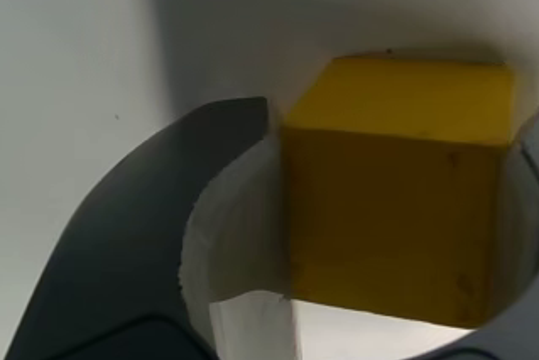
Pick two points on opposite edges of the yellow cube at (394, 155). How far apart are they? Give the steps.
Actual size ~ 5.2 cm
Endpoints: (373, 313), (407, 58)
Size in pixels = sqrt((407 - 373)**2 + (313 - 58)**2) = 257 px
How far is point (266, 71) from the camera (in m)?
0.150
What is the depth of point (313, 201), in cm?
11.6
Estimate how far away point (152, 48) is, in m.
0.156
